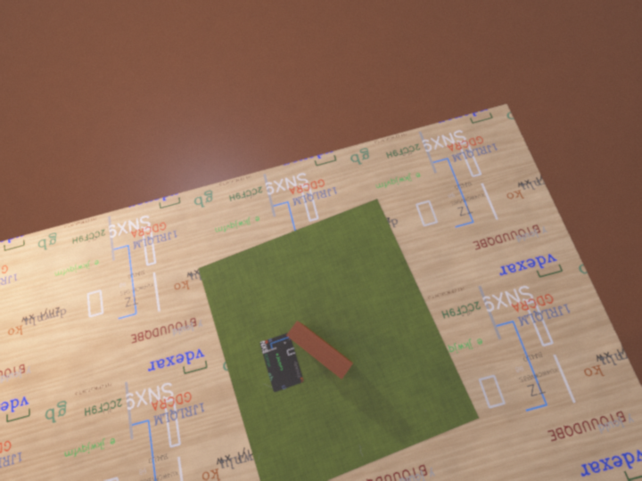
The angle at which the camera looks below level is 73°.
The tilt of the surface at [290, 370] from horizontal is 0°.
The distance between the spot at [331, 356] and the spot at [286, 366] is 115 mm.
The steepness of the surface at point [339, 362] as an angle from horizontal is 0°.
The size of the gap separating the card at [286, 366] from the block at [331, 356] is 6 mm.
